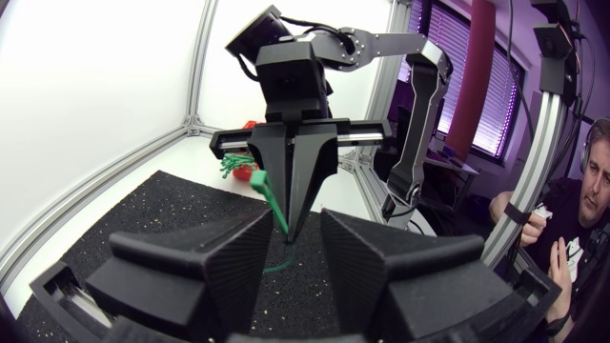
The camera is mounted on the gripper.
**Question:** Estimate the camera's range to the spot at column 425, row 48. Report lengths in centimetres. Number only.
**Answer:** 35.3

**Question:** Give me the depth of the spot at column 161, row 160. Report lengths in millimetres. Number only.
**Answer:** 582

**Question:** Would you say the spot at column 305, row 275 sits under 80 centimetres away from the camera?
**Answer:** yes

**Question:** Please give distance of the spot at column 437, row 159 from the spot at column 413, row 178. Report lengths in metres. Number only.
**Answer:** 1.382

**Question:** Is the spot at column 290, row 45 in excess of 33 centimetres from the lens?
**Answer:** no

